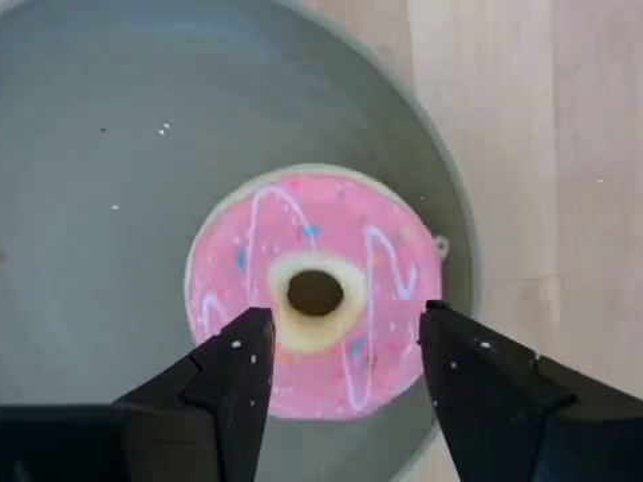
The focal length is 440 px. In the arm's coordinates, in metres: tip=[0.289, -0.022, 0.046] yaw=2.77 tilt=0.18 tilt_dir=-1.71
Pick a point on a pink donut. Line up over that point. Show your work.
Pink donut: pixel (314, 291)
Going straight down, the gripper lands at: (341, 291)
Offset right in the image ≈ -0.008 m
Offset up in the image ≈ -0.001 m
Image right, in the arm's axes = (cos(yaw), sin(yaw)) = (cos(2.77), sin(2.77)) = (-0.932, 0.363)
Image up, in the arm's axes = (-sin(yaw), cos(yaw)) = (-0.363, -0.932)
Move = offset right * image right + offset up * image up = -0.008 * (-0.932, 0.363) + (-0.001) * (-0.363, -0.932) = (0.008, -0.002) m
New position = tip + move = (0.289, -0.022) + (0.008, -0.002) = (0.297, -0.024) m
Length of the move = sqrt(0.008^2 + (-0.002)^2) = 0.008 m
Lined up before moving (within 0.02 m)? 0.008 < 0.02, so yes
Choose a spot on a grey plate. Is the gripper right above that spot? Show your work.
Grey plate: pixel (35, 201)
Going straight down, the gripper lands at: (341, 291)
Offset right in the image ≈ -0.108 m
Offset up in the image ≈ 0.024 m
Image right, in the arm's axes = (cos(yaw), sin(yaw)) = (cos(2.77), sin(2.77)) = (-0.932, 0.363)
Image up, in the arm's axes = (-sin(yaw), cos(yaw)) = (-0.363, -0.932)
Move = offset right * image right + offset up * image up = -0.108 * (-0.932, 0.363) + 0.024 * (-0.363, -0.932) = (0.092, -0.062) m
New position = tip + move = (0.289, -0.022) + (0.092, -0.062) = (0.381, -0.084) m
Length of the move = sqrt(0.092^2 + (-0.062)^2) = 0.111 m
Lined up (within 0.02 m)? 0.111 >= 0.02, so no
